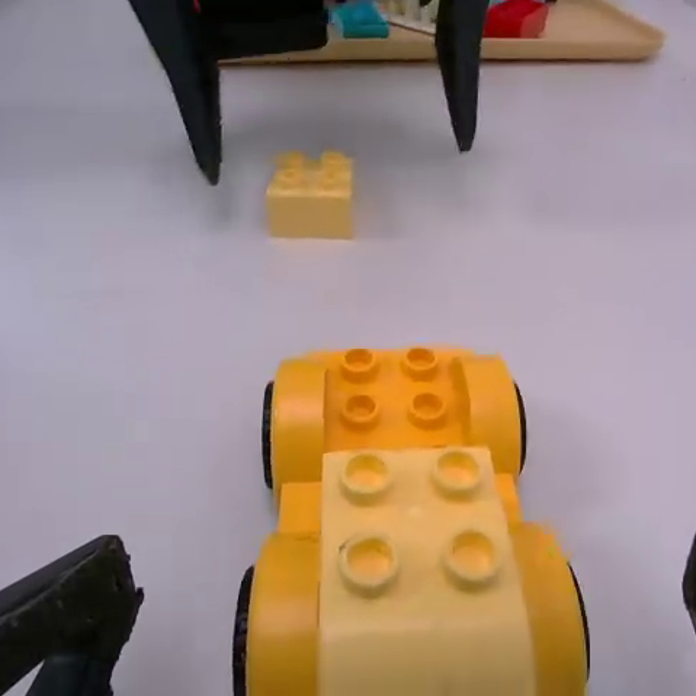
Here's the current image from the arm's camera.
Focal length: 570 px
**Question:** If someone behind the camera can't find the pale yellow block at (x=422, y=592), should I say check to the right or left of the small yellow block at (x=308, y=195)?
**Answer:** right

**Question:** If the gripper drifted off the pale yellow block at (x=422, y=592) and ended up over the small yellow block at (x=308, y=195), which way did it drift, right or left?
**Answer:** left

